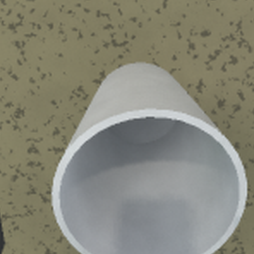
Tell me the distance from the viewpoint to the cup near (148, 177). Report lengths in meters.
The cup near (148, 177) sits about 0.246 m away.
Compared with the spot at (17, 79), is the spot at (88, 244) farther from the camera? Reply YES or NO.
NO
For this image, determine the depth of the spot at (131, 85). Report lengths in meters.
Depth: 0.200 m.
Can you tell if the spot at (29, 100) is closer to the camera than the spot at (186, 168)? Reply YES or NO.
NO
